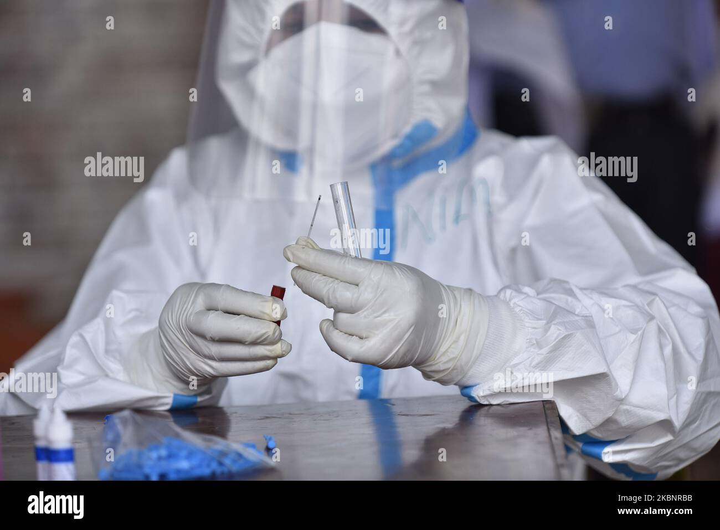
In this photo, does the glass test tube seen at <345, 218> lie less than 200 cm from the point the shot was taken from? Format: JSON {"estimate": true}
In this photo, does the white sleeve cuff seen at <497, 343> lie less than 200 cm from the point the shot was taken from? Format: JSON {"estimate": true}
In this photo, does the clear plastic bag seen at <170, 451> lie less than 64 cm from the point the shot was taken from? Format: JSON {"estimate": false}
In this photo, does the white plastic bottle seen at <60, 447> lie less than 200 cm from the point the shot was taken from? Format: JSON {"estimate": true}
In this photo, does the white latex glove seen at <391, 312> lie less than 80 cm from the point the shot was taken from? Format: JSON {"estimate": false}
In this photo, does the spot at pixel <581, 268> lie less than 90 cm from the point the shot was taken from? Format: JSON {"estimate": false}
